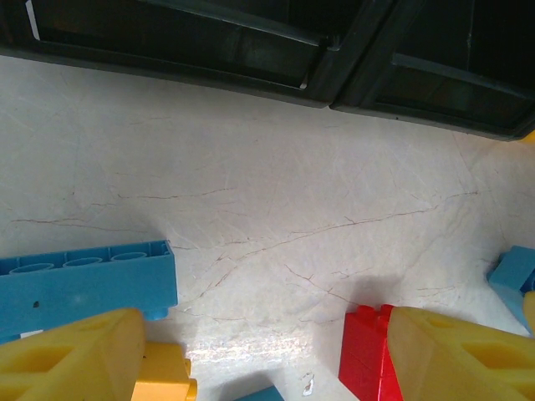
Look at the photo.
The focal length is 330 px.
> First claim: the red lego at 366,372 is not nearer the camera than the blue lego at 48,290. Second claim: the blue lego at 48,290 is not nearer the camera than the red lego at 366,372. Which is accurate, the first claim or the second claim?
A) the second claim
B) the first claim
B) the first claim
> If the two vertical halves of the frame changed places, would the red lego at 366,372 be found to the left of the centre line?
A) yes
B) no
A) yes
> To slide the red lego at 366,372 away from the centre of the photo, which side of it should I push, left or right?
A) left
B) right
A) left
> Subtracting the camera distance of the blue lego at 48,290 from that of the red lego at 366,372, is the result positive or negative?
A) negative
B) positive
B) positive
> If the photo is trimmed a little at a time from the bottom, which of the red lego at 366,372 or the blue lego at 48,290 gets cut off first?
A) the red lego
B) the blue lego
A) the red lego
